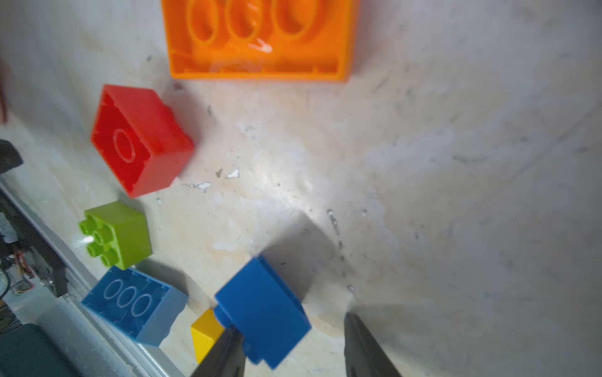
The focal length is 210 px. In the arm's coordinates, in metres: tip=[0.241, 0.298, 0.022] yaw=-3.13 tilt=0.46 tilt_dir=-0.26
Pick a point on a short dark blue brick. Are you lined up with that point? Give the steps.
Short dark blue brick: pixel (263, 309)
Going straight down, the gripper lands at: (298, 320)
Offset right in the image ≈ -0.009 m
Offset up in the image ≈ 0.013 m
Image right, in the arm's axes = (cos(yaw), sin(yaw)) = (cos(-3.13), sin(-3.13)) = (-1.000, -0.012)
Image up, in the arm's axes = (-sin(yaw), cos(yaw)) = (0.012, -1.000)
Move = offset right × image right + offset up × image up = -0.009 × (-1.000, -0.012) + 0.013 × (0.012, -1.000) = (0.009, -0.013) m
Goal = tip + move = (0.241, 0.298) + (0.009, -0.013) = (0.250, 0.285) m
Length of the move = √(0.009² + (-0.013)²) = 0.016 m
Lined up (within 0.02 m)? 0.016 < 0.02, so yes
